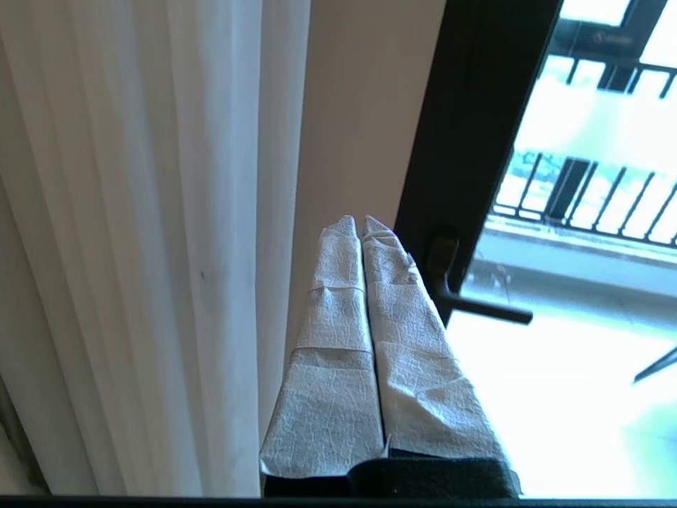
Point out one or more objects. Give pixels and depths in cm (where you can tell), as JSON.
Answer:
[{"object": "door handle", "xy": [482, 307]}, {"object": "beige wall strip", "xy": [353, 106], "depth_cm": 42.3}]

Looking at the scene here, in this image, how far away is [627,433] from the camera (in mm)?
1653

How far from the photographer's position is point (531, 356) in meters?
1.862

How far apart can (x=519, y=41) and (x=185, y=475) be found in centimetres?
54.7

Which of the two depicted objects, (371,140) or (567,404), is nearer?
(371,140)

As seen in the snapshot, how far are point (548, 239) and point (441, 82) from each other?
190.3 cm

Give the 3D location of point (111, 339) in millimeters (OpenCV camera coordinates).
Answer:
(-191, 72, 378)

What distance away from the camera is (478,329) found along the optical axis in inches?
75.81

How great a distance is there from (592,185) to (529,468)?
128.7 centimetres

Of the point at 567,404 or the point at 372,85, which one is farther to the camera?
the point at 567,404

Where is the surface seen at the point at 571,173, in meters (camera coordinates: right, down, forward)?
(1.030, -0.350, 2.081)

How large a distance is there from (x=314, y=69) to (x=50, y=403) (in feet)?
1.427

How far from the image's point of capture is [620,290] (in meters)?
2.206

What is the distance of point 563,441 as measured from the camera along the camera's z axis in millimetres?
1593

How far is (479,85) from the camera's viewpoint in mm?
458

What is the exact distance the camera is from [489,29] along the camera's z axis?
42.6cm

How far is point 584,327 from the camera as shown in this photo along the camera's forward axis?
2021mm
